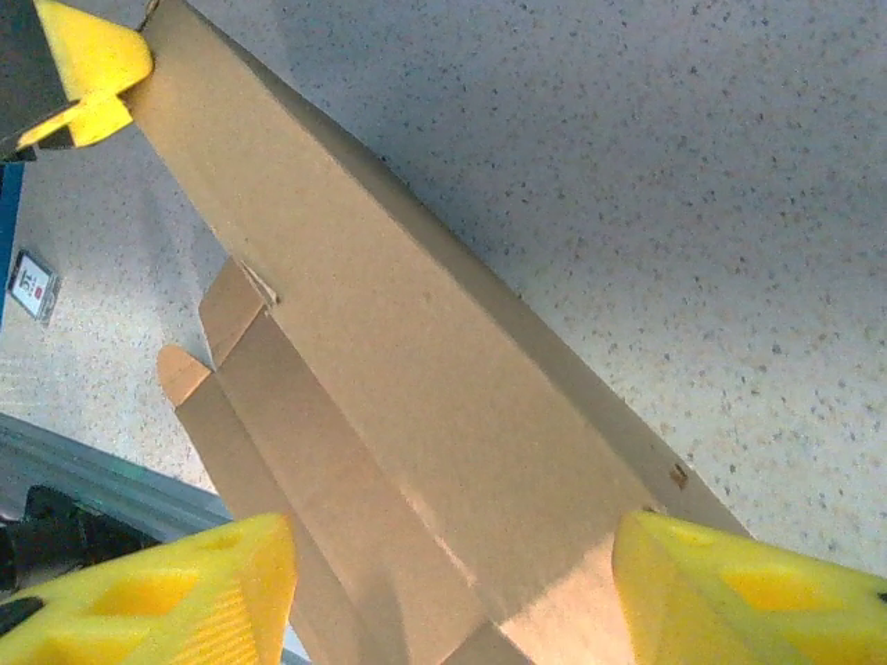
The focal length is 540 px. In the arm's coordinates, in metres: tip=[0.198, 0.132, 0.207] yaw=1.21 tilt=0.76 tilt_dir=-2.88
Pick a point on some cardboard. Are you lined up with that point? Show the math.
Cardboard: at (473, 437)
Going straight down, the gripper lands at: (535, 503)
Offset right in the image ≈ -0.015 m
Offset up in the image ≈ 0.016 m
Image right, in the arm's axes = (cos(yaw), sin(yaw)) = (cos(1.21), sin(1.21)) = (0.353, 0.936)
Image up, in the arm's axes = (-sin(yaw), cos(yaw)) = (-0.936, 0.353)
Move = offset right × image right + offset up × image up = -0.015 × (0.353, 0.936) + 0.016 × (-0.936, 0.353) = (-0.020, -0.008) m
Goal = tip + move = (0.198, 0.132) + (-0.020, -0.008) = (0.178, 0.124) m
Distance to move = √((-0.020)² + (-0.008)²) = 0.022 m
Lined up (within 0.02 m)? 0.022 ≥ 0.02, so no
